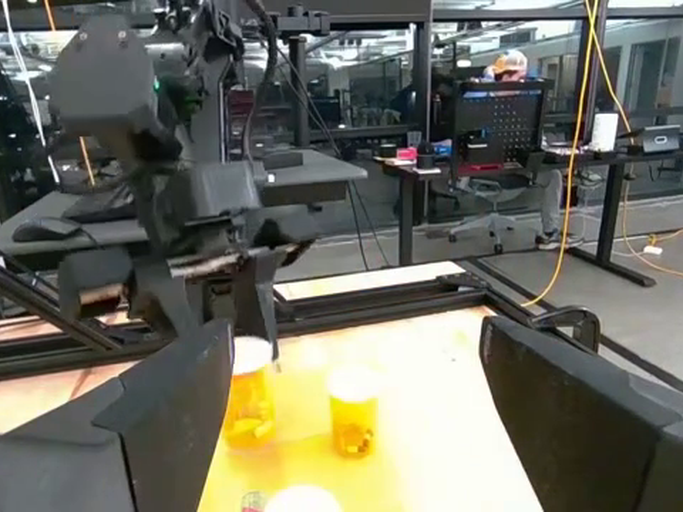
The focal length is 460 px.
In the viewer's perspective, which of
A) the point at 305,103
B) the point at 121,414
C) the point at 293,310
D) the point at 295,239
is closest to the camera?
the point at 121,414

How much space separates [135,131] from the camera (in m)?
0.272

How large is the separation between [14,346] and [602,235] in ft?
10.292

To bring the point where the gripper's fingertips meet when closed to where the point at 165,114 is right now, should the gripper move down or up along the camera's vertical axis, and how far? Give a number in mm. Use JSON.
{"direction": "up", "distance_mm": 110}

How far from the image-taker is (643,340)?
2.097 m

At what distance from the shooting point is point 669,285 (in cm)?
264.4

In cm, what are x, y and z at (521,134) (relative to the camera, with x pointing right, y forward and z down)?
(83.3, 217.6, -56.6)

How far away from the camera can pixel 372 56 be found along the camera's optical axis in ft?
11.250

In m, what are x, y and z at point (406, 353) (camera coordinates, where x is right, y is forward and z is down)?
(0.074, 0.536, 0.112)

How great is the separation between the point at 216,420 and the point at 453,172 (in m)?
2.208

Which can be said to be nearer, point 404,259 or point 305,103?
point 305,103

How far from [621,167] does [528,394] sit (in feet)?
10.195

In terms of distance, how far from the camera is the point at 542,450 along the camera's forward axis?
0.083m

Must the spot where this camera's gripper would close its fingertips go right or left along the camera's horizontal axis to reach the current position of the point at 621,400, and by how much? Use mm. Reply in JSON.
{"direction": "right", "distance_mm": 34}

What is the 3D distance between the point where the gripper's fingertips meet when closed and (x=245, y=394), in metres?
0.293

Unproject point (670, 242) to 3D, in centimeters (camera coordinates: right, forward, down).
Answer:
(231.6, 333.4, -9.6)

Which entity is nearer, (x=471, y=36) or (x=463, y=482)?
(x=463, y=482)

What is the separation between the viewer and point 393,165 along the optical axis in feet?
7.807

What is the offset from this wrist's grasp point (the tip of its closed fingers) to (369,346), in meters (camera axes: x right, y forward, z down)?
(0.027, 0.441, 0.089)

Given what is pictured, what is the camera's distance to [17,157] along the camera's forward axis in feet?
9.686

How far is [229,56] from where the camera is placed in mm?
343

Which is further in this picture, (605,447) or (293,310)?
(293,310)

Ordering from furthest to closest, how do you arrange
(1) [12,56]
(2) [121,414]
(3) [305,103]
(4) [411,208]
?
(1) [12,56] > (4) [411,208] > (3) [305,103] > (2) [121,414]

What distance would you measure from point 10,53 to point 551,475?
3.671 metres

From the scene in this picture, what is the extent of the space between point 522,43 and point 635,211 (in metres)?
1.702

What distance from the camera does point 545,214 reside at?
3.328 meters

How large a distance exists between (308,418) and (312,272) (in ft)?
8.305
